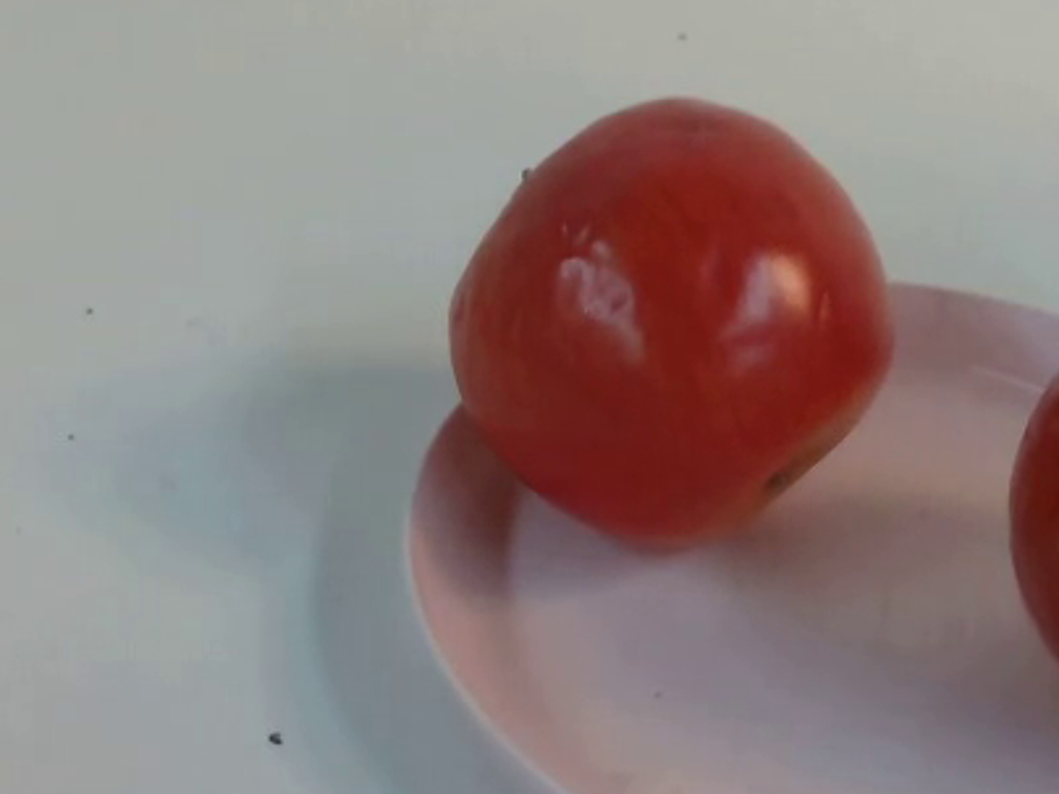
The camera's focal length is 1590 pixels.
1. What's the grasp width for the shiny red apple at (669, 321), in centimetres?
About 7.7 cm.
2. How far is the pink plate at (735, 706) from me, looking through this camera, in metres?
Its depth is about 0.293 m.
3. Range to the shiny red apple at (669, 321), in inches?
I'd estimate 10.8 in.
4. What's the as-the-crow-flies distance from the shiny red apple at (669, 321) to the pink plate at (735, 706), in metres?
Roughly 0.072 m.
